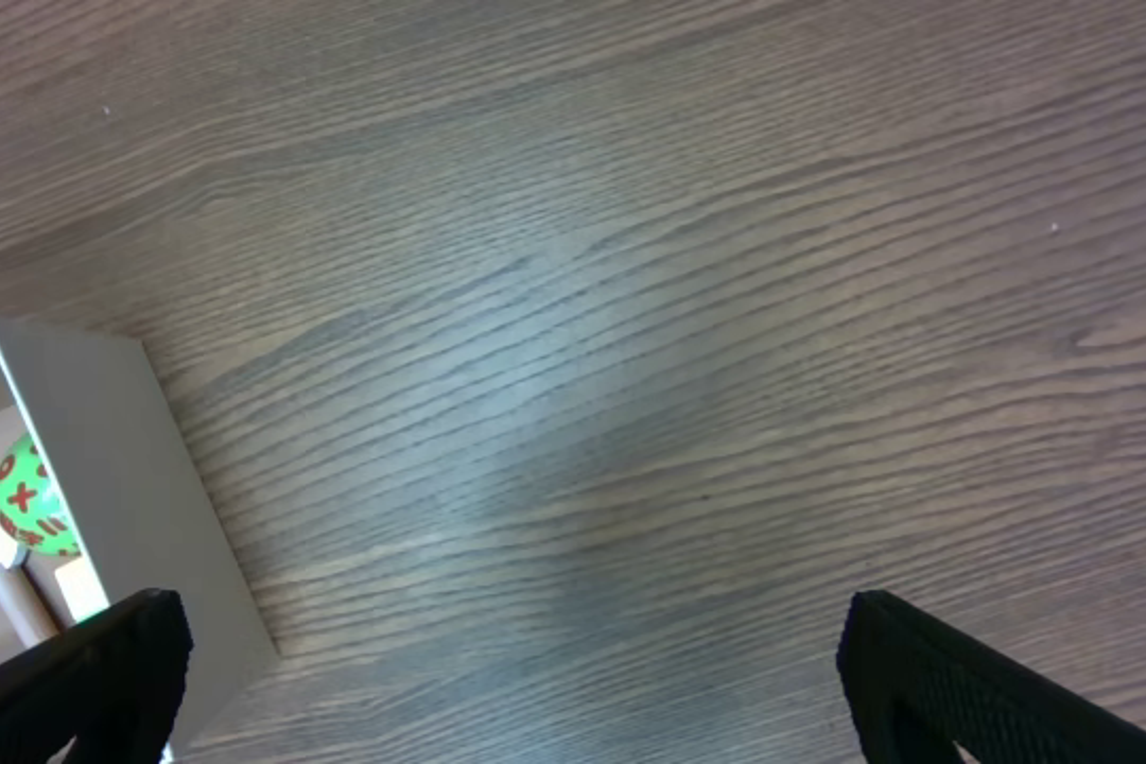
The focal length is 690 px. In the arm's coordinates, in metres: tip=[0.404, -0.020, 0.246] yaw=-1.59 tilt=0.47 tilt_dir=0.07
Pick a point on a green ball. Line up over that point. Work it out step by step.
Green ball: at (30, 510)
Where the gripper would land: (528, 468)
Gap right in the image ≈ -0.217 m
Gap up in the image ≈ -0.016 m
Image right, in the arm's axes = (cos(yaw), sin(yaw)) = (cos(-1.59), sin(-1.59)) = (-0.019, -1.000)
Image up, in the arm's axes = (-sin(yaw), cos(yaw)) = (1.000, -0.019)
Move = gap right × image right + gap up × image up = -0.217 × (-0.019, -1.000) + (-0.016) × (1.000, -0.019) = (-0.012, 0.217) m
Goal = tip + move = (0.404, -0.020) + (-0.012, 0.217) = (0.392, 0.197) m
Distance to move = √((-0.012)² + 0.217²) = 0.217 m
Lined up already (within 0.02 m)? 0.217 ≥ 0.02, so no
